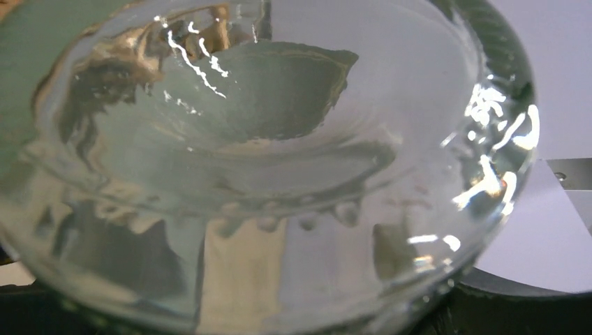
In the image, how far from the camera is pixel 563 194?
3.109ft

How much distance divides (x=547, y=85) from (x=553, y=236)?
44.3cm

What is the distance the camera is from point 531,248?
0.871 m

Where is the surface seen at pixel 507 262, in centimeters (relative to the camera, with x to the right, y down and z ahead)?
(59.9, 27.0, 86.2)

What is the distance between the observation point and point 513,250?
2.879 ft

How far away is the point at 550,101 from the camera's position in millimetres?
809

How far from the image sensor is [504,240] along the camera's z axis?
0.899 meters

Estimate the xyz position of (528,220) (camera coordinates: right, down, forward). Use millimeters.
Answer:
(707, 161, 920)

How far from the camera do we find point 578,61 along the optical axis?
2.299 ft

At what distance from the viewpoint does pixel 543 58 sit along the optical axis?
2.296 ft

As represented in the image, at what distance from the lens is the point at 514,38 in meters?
0.659

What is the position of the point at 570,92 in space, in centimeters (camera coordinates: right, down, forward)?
(70.4, -19.8, 77.7)

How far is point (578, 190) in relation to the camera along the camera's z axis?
3.597ft
